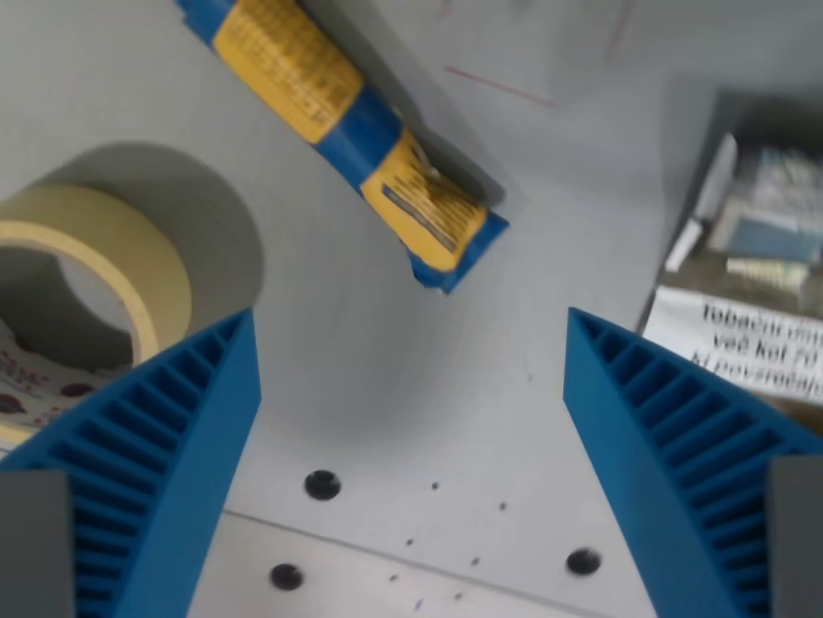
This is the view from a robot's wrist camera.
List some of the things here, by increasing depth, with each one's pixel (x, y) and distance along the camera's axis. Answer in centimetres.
- blue and yellow packet: [273, 45]; 26.6 cm
- masking tape roll: [98, 231]; 29.3 cm

